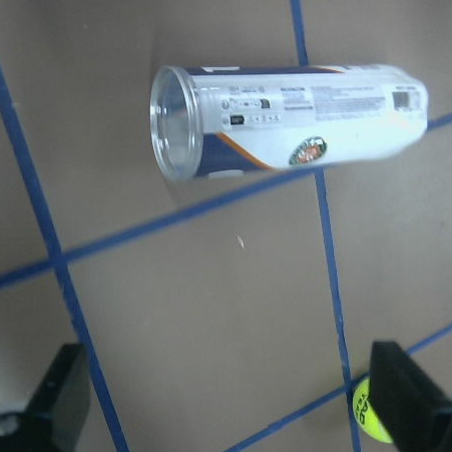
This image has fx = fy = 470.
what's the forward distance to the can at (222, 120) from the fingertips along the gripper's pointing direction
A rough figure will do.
Approximately 16 cm.
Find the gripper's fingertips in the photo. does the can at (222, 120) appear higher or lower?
Higher.
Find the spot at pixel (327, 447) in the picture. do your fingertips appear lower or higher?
Higher.
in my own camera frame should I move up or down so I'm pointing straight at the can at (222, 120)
Up.
